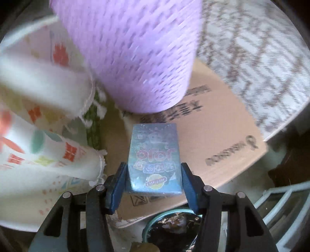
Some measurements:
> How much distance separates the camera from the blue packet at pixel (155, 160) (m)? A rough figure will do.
0.11m or so.
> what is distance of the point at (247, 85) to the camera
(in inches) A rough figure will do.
8in or so.
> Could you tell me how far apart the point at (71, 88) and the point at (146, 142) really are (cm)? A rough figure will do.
Somewhere around 12cm.
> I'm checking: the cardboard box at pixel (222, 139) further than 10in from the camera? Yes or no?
no
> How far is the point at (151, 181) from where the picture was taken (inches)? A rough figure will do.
Roughly 4in.
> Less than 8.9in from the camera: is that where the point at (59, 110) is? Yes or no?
yes
